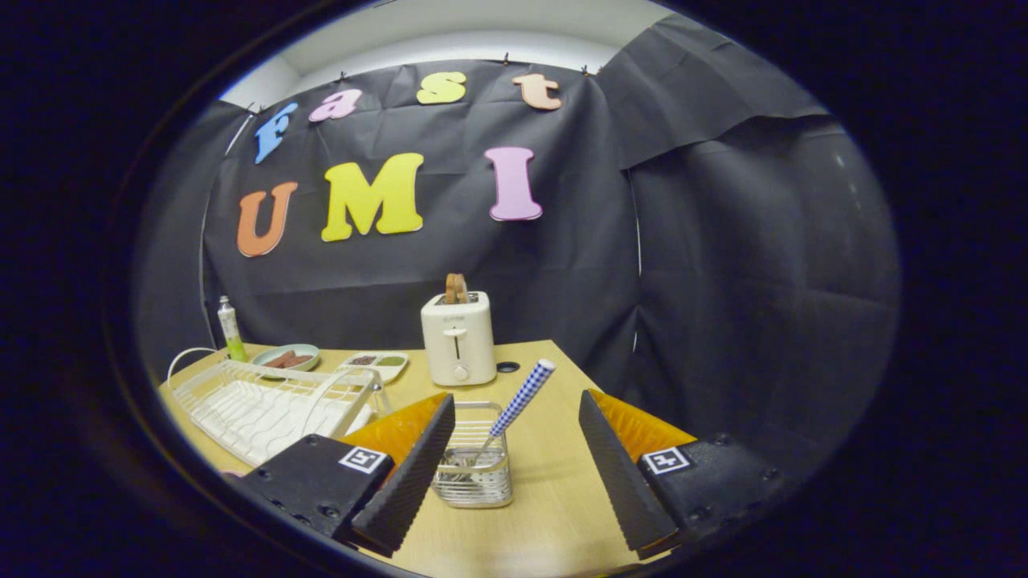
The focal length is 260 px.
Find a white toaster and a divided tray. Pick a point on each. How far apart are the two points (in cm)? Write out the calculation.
White toaster: at (459, 341), depth ≈ 41.2 cm
Divided tray: at (374, 363), depth ≈ 51.6 cm
Difference in the image plane ≈ 26.0 cm
Depth difference = 51.6 − 41.2 = 10.4 cm
Distance = √(difference in the image plane² + depth difference²) = √(26.0² + 10.4²) = 28.0 cm
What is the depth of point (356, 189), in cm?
62.8
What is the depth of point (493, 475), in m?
0.166
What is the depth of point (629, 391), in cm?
86.9
